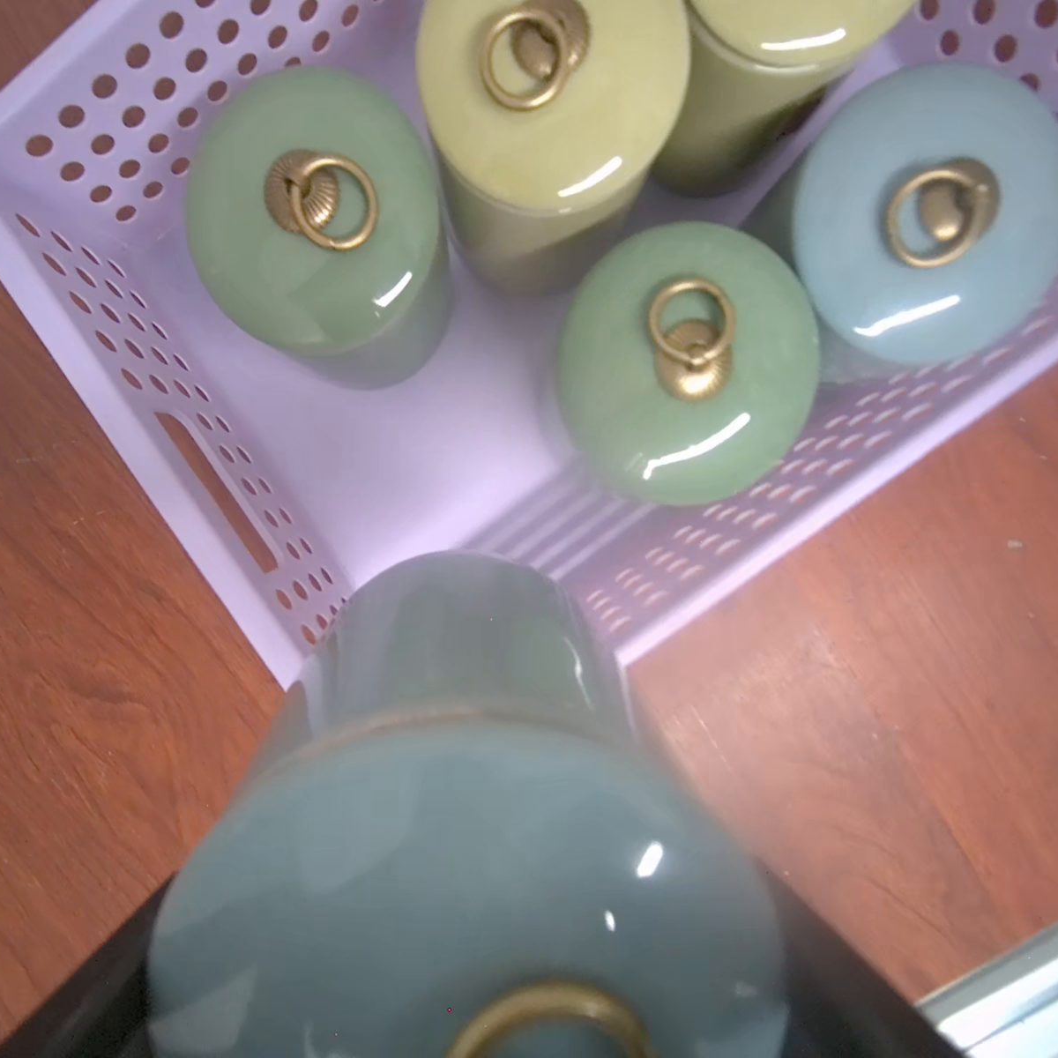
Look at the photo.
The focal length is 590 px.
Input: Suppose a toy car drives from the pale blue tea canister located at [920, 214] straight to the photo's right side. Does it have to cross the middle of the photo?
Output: no
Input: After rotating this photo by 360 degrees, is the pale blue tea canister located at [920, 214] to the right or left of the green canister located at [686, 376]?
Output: right
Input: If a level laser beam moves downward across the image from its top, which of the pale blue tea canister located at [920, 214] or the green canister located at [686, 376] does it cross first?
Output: the pale blue tea canister
